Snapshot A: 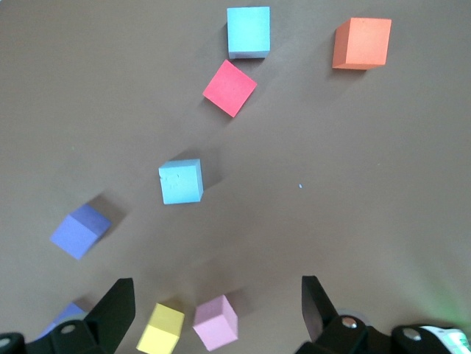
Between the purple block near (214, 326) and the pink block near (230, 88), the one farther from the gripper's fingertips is the purple block.
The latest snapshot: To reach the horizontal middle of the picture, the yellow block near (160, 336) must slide right.
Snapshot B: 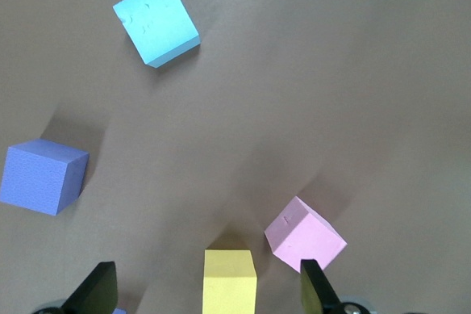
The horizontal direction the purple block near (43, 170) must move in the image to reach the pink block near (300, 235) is right.
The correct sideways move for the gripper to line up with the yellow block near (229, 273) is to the right.
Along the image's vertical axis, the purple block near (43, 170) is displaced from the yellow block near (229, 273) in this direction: up.
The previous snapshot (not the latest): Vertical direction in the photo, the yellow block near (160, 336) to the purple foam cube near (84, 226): up.
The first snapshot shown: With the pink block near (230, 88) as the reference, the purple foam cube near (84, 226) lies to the left in the picture.
